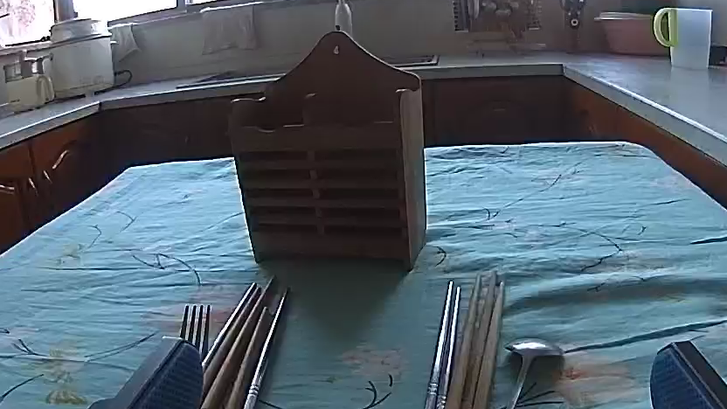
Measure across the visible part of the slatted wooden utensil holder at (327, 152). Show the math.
Actual size: about 18.7 cm
Opposite edges: (323, 37), (331, 257)
Size in pixels = sqrt((331 - 323)^2 + (257 - 37)^2) = 220 px
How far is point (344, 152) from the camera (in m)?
0.402
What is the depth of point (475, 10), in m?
1.714
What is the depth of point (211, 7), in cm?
202.9
